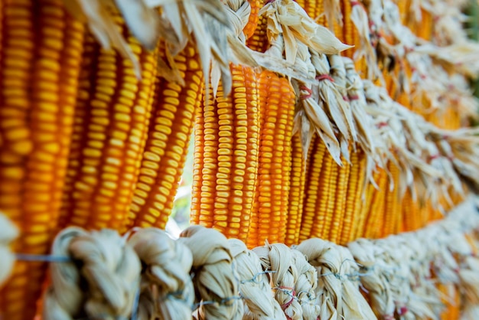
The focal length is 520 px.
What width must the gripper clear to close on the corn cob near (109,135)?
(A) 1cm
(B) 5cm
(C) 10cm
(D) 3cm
B
